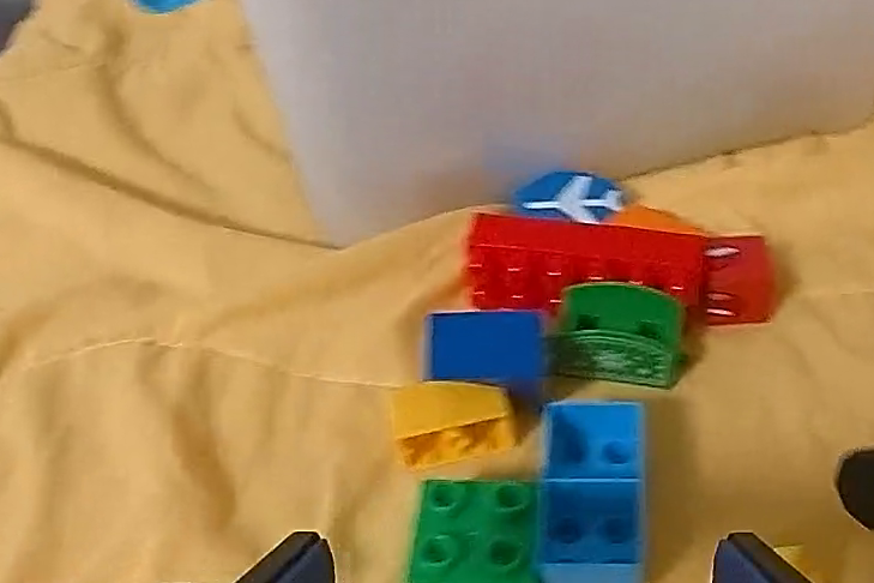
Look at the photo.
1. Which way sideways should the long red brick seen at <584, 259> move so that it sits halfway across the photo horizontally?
Left.
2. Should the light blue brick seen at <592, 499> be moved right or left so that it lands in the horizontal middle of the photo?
Left.
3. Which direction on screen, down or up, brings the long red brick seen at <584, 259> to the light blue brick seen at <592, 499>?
Down.
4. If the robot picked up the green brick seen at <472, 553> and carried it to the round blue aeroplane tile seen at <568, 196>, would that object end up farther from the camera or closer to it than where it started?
Farther.
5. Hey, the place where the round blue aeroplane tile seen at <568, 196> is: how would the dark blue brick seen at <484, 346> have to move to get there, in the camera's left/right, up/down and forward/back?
25mm right; 50mm up; 68mm forward.
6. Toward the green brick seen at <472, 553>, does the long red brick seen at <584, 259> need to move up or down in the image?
Down.
